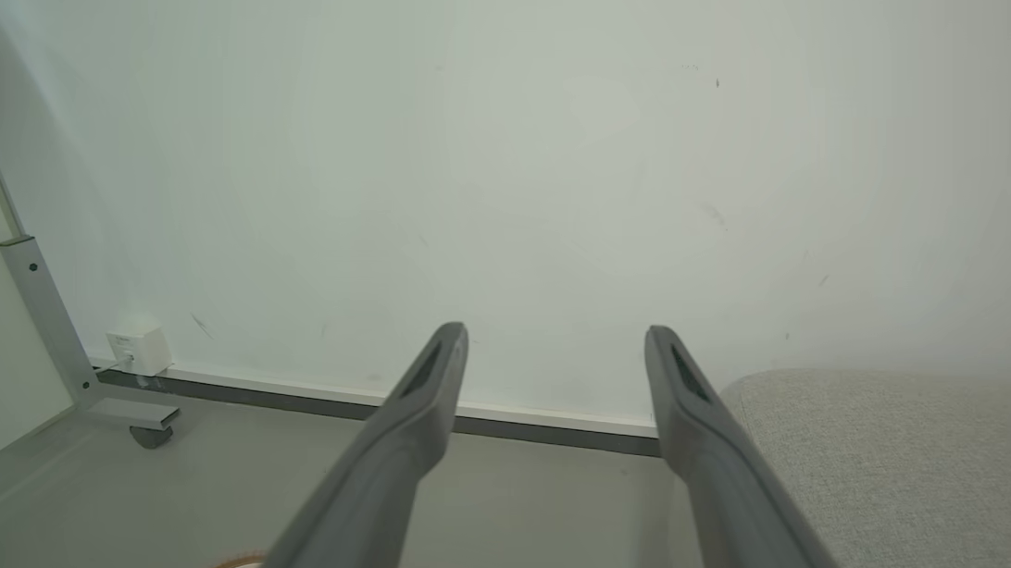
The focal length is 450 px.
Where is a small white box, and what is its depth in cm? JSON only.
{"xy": [141, 345], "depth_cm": 83.6}
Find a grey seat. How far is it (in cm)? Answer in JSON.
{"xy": [967, 482], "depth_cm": 28.0}
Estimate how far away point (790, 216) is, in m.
0.591
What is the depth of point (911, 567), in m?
0.241
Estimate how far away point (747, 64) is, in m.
0.526
